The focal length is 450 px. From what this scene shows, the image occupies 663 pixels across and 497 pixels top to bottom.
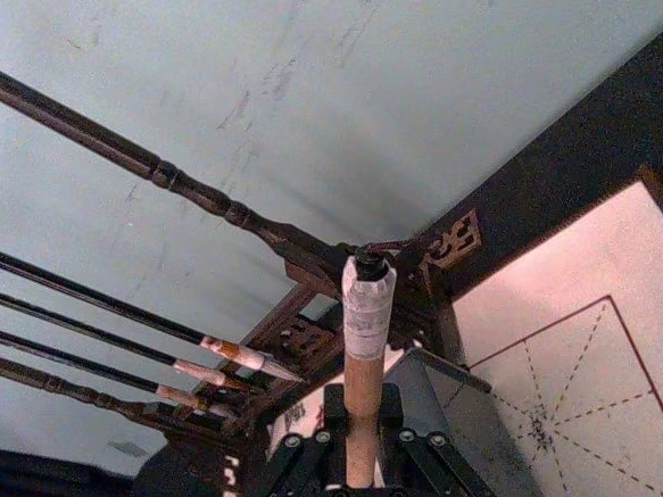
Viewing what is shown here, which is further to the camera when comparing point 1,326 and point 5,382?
point 5,382

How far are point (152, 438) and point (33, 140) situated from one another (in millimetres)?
605

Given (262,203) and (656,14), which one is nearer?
(656,14)

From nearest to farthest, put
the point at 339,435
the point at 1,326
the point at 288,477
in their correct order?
the point at 288,477, the point at 339,435, the point at 1,326

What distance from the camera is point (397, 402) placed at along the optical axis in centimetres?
15.7

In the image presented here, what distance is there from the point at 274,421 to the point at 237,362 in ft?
0.549

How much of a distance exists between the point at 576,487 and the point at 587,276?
10.1cm

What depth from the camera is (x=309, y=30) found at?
0.279 m

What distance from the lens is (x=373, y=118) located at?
0.321 metres

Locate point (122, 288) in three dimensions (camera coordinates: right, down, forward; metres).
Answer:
(-0.222, 0.042, 0.477)

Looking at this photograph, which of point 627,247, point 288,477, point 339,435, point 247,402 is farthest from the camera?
point 247,402

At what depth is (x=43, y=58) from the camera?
0.300m

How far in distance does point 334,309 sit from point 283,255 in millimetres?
232

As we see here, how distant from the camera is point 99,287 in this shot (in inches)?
18.80

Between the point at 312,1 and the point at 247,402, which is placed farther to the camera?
the point at 247,402

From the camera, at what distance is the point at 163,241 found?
42.2 centimetres

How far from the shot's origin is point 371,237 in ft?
1.329

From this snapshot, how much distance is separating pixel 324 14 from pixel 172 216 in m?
0.218

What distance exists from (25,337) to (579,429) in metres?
0.613

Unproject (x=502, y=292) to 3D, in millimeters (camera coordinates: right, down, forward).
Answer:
(106, 28, 274)

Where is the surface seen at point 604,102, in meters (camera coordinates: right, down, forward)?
(0.171, -0.091, 0.275)

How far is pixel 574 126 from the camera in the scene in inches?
11.34

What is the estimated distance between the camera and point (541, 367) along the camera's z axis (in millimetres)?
228
